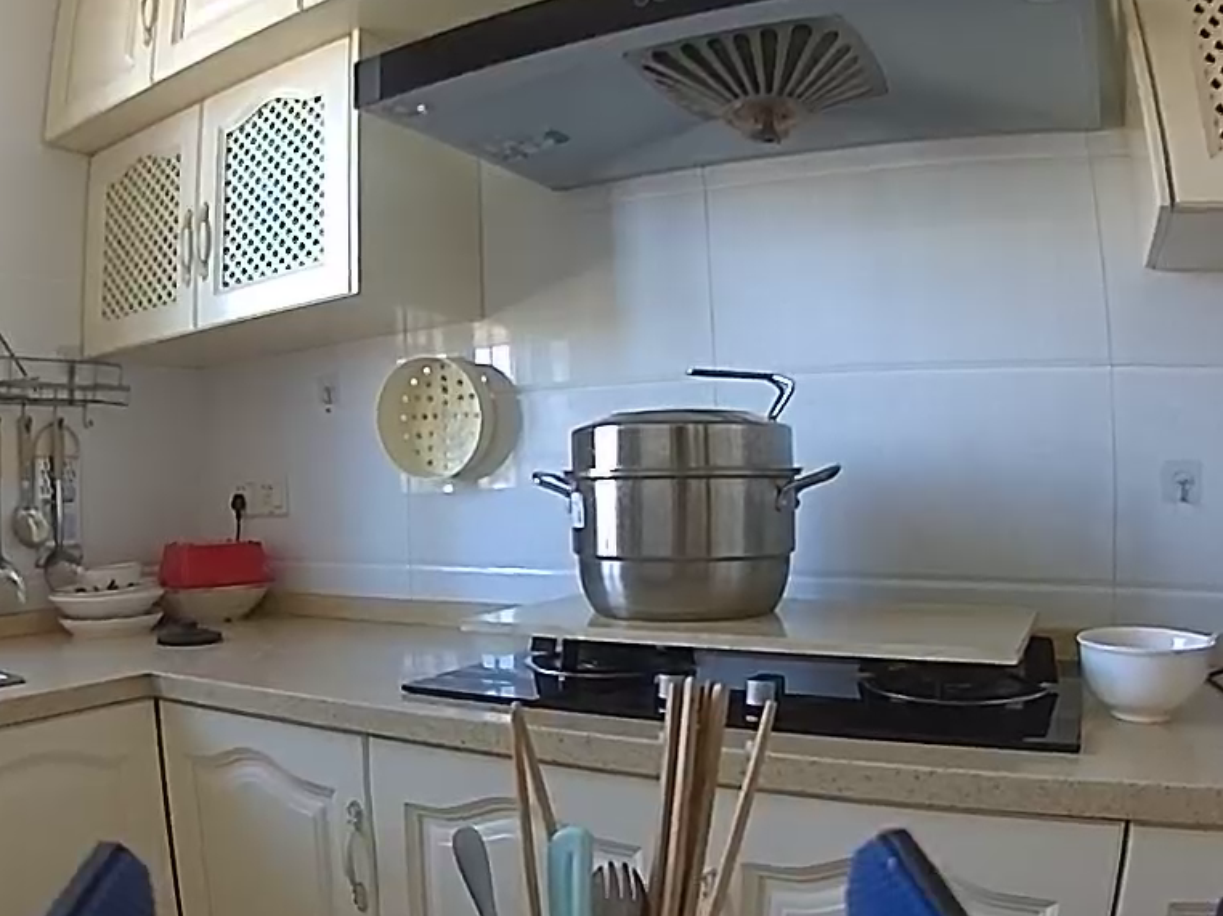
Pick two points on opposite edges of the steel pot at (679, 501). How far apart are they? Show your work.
Real size ≈ 28.7 cm
Opposite edges: (578, 568), (792, 459)
Apparent size = √((792 - 578)² + (568 - 459)²) = 240 px
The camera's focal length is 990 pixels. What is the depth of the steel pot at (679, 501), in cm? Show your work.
Distance from the camera = focal length · real size / apparent size = 990 · 28.7 / 240 = 118.4 cm
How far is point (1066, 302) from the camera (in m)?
1.133
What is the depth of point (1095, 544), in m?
1.148
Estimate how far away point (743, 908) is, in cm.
88.0
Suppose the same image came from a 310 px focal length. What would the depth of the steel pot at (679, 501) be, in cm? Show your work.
Distance from the camera = focal length · real size / apparent size = 310 · 28.7 / 240 = 37.1 cm
